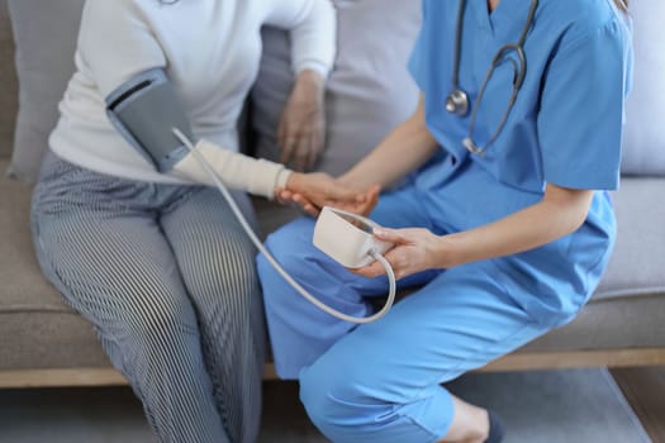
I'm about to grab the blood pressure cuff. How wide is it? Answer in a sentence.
It's about 0.4 ft across.
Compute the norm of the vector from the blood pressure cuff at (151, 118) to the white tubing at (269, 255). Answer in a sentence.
That's roughly 0.8 ft.
